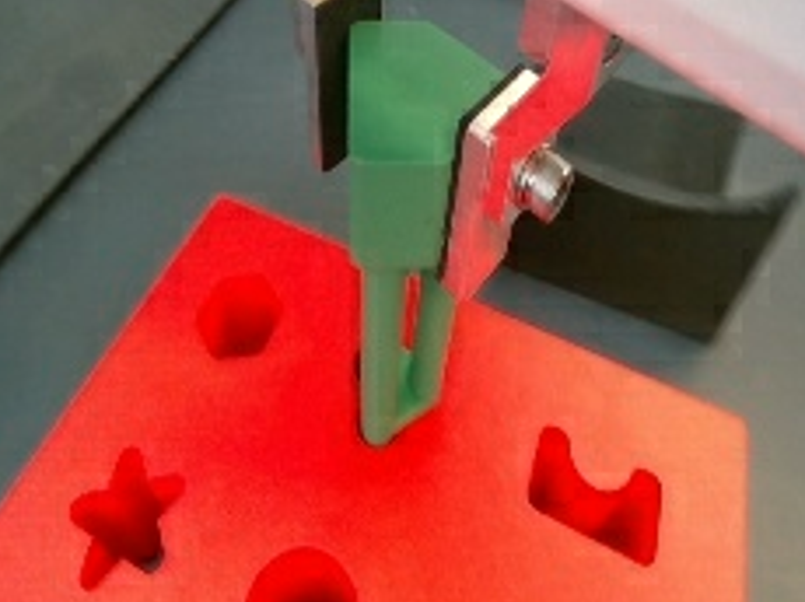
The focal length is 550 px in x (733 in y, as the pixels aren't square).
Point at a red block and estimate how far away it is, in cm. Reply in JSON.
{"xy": [502, 572], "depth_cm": 17.4}
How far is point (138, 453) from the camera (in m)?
0.198
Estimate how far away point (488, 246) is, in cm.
12.9
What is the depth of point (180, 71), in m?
0.398
